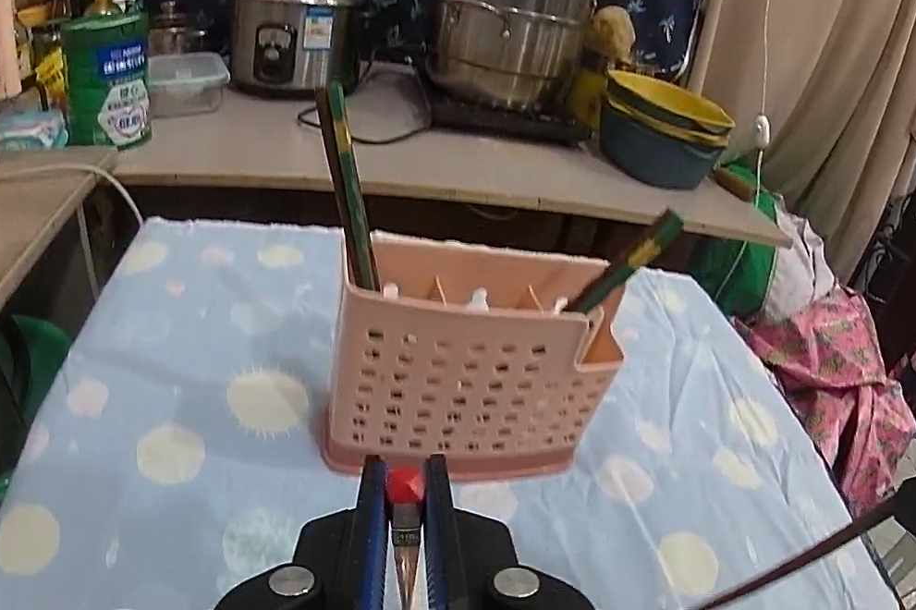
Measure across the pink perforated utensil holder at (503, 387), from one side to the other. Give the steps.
Real size ≈ 15.8 cm
Edges: (463, 478), (489, 249)
Apparent size = sqrt((489 - 463)^2 + (478 - 249)^2) = 230 px
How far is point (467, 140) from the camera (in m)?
0.866
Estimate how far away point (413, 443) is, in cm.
36.3
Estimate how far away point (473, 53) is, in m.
0.829
